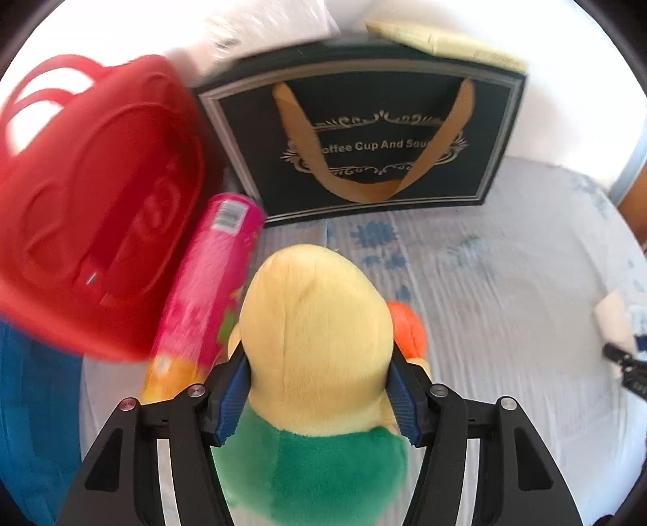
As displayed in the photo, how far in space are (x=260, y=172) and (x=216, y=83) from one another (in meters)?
0.105

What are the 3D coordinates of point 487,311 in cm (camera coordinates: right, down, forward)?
(15.9, 3.4, 19.6)

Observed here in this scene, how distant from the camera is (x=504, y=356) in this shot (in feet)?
0.569

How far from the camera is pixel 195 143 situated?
0.239 m

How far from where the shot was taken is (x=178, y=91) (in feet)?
0.616

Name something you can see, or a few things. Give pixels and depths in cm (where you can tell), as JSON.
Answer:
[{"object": "pink can", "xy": [206, 278], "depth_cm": 18.7}, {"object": "plush toy", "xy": [319, 323], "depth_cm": 9.2}, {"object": "blue-flowered cloth", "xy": [505, 283], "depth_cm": 20.4}, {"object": "container", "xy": [28, 404]}]

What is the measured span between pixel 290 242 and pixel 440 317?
0.552ft

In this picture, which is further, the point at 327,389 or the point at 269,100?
the point at 269,100

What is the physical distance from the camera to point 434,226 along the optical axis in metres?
0.248

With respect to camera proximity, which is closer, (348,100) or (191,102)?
(348,100)

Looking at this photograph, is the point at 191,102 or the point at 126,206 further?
the point at 191,102

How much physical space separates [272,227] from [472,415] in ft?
0.851

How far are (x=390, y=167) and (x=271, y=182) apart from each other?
122mm

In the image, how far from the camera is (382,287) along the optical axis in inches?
8.88

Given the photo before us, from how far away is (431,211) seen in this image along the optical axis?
258 mm

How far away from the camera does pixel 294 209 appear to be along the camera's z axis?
0.269 meters

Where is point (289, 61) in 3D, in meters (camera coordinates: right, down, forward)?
(-0.022, -0.161, 0.135)

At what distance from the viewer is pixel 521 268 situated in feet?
0.680
